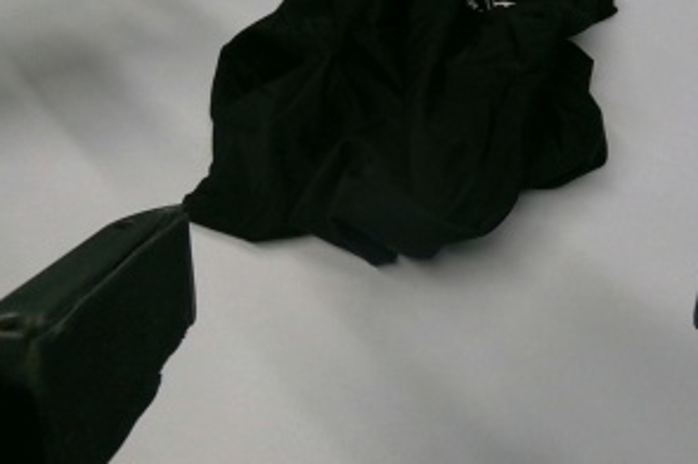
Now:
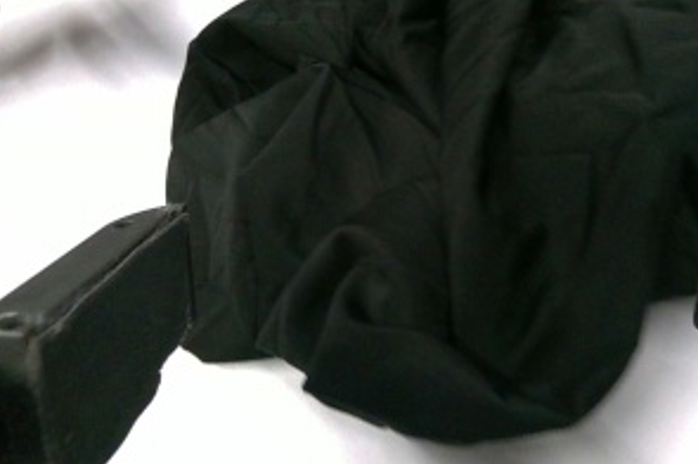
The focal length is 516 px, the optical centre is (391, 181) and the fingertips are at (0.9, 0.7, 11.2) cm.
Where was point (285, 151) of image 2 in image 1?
[304, 105]
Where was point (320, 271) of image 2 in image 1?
[332, 166]
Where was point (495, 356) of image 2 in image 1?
[438, 207]
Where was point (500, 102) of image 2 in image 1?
[437, 71]
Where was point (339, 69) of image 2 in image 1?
[337, 57]
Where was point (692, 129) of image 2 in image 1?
[546, 81]
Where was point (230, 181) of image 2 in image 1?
[265, 129]
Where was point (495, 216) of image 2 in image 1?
[436, 132]
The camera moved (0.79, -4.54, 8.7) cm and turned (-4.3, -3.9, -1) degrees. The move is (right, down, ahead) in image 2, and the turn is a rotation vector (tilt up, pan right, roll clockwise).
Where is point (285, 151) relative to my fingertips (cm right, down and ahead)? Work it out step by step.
Same point in image 1: (304, 105)
Lens distortion: small
Without the rotation = (304, 105) rotated by (4.3, 3.9, 1) degrees = (340, 65)
Disparity in y = 65 − 151 = -86 px
Pixels from centre = 65 − 181 = -116 px
Depth = (focal length × move down − pixels from centre × move ahead) ÷ disparity = (516 × (-4.54) − (-116) × 8.7) ÷ (-86) = (-2342.64 − (-1009.2)) ÷ (-86) = -1333.44 ÷ (-86) = 15.5 cm
Right of the camera = (x − centre x) × depth ÷ focal length = (285 − 391) × 15.5 ÷ 516 = -3.2 cm
Down from the camera = (y − centre y) × depth ÷ focal length = (151 − 181) × 15.5 ÷ 516 = -0.9 cm
From the fingertips = (right, down, depth) − fingertips = (-3.2, -0.9, 15.5) − (0.9, 0.7, 11.2) = (-4.1, -1.6, 4.3) cm
Would the fingertips close on that exact spot? no
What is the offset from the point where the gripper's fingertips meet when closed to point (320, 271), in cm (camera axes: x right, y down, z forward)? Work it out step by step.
Same point in image 1: (332, 166)
Lens distortion: small
Without the rotation = (332, 166) rotated by (4.3, 3.9, 1) degrees = (368, 127)
Disparity in y = 127 − 271 = -144 px
Pixels from centre = 127 − 181 = -54 px
Depth = (focal length × move down − pixels from centre × move ahead) ÷ disparity = (516 × (-4.54) − (-54) × 8.7) ÷ (-144) = (-2342.64 − (-469.8)) ÷ (-144) = -1872.84 ÷ (-144) = 13.0 cm
Right of the camera = (x − centre x) × depth ÷ focal length = (320 − 391) × 13.0 ÷ 516 = -1.8 cm
Down from the camera = (y − centre y) × depth ÷ focal length = (271 − 181) × 13.0 ÷ 516 = 2.3 cm
From the fingertips = (right, down, depth) − fingertips = (-1.8, 2.3, 13.0) − (0.9, 0.7, 11.2) = (-2.7, 1.6, 1.8) cm
Would the fingertips close on that exact spot? no
